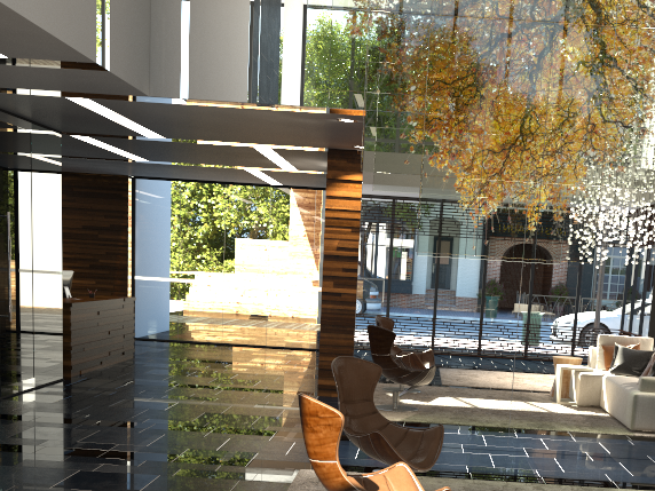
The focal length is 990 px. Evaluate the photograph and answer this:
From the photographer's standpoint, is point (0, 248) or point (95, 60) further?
point (0, 248)

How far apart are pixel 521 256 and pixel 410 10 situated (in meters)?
1.95

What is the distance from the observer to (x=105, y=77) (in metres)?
8.03

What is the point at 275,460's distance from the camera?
759 cm

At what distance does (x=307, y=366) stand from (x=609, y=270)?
715cm

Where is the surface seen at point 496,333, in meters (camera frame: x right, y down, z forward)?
(1.45, 0.75, 8.50)

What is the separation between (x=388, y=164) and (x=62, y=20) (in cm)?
241

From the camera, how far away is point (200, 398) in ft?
35.6

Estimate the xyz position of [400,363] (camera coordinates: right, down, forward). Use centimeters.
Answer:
(63, 101, 857)

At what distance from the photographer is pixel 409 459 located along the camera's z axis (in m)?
6.33

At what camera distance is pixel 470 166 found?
7.65 meters

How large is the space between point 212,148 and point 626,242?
18.8 ft

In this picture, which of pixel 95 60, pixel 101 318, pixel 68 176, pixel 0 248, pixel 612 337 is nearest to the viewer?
pixel 95 60

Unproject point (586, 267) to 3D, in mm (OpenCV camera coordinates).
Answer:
(2212, 174, 8447)

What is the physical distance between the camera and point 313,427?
454 centimetres

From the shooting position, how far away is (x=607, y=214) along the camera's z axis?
8443mm

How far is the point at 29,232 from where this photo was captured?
11.0 meters

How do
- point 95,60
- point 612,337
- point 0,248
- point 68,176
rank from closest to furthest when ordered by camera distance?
point 95,60 < point 612,337 < point 0,248 < point 68,176

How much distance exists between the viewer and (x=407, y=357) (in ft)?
28.1

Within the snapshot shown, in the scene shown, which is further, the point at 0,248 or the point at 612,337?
the point at 0,248

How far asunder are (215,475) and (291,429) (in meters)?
2.17

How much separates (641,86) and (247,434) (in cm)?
431

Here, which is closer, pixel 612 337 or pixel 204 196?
pixel 612 337
